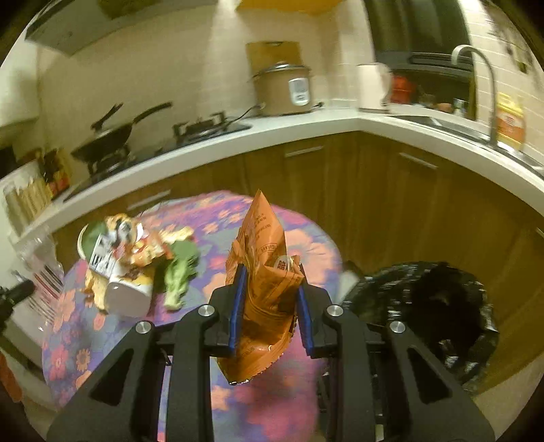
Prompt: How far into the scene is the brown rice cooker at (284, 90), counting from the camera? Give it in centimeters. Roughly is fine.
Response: 75 centimeters

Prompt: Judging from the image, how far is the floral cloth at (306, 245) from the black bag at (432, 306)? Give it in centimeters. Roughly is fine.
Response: 27 centimeters

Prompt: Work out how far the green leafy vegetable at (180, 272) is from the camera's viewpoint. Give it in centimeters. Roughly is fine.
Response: 26 centimeters

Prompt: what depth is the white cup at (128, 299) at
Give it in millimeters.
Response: 200 millimeters

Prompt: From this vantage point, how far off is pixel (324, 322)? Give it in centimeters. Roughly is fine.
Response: 7 centimeters

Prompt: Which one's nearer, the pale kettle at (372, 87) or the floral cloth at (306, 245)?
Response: the floral cloth

